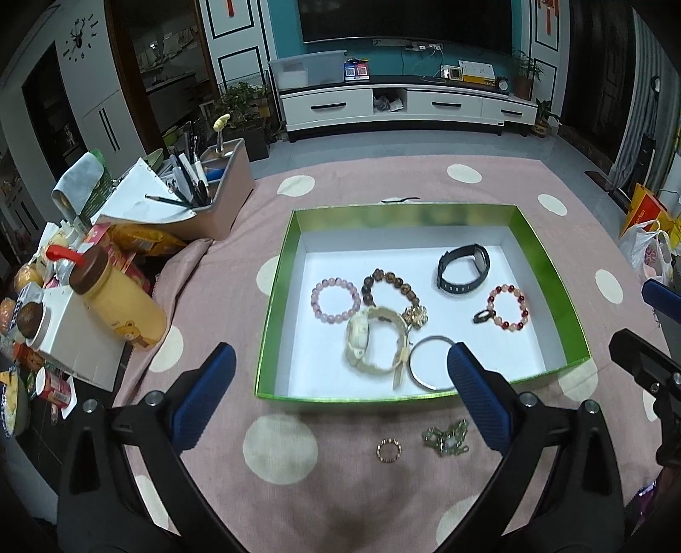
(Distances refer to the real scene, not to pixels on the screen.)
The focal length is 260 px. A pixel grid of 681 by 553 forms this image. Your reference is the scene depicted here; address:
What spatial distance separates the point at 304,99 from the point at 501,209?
63.86 inches

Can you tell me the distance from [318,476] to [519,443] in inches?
7.72

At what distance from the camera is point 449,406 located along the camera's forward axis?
0.202 meters

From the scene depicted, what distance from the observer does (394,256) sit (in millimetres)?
324

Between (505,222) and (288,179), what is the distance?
1.266 feet

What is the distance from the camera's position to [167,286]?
0.314 m

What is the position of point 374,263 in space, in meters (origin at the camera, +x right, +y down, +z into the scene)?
(0.042, -0.007, 0.321)

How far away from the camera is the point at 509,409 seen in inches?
2.40

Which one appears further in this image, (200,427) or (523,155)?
(523,155)

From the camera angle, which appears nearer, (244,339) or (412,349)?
(412,349)

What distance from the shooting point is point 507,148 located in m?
1.503

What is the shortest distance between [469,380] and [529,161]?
650 mm

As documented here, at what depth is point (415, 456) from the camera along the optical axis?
17.8cm

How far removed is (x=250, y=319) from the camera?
28.8 cm

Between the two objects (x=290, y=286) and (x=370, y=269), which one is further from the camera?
(x=370, y=269)

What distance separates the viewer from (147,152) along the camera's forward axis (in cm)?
181.1

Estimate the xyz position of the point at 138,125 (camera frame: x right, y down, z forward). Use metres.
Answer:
(-1.849, -1.326, 1.584)
